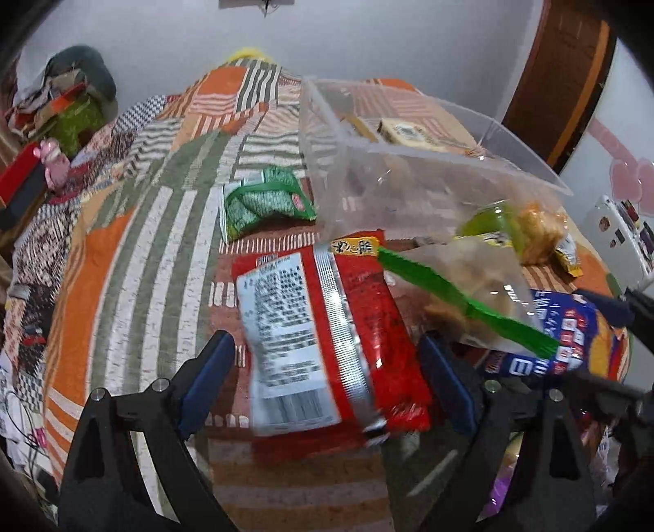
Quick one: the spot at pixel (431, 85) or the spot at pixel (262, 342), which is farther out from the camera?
The spot at pixel (431, 85).

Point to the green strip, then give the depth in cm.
(441, 287), 9.1 cm

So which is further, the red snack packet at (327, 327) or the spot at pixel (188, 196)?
The spot at pixel (188, 196).

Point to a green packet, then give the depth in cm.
(266, 201), 16.3 cm

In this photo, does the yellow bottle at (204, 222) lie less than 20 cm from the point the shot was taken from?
Can't see any yellow bottle.

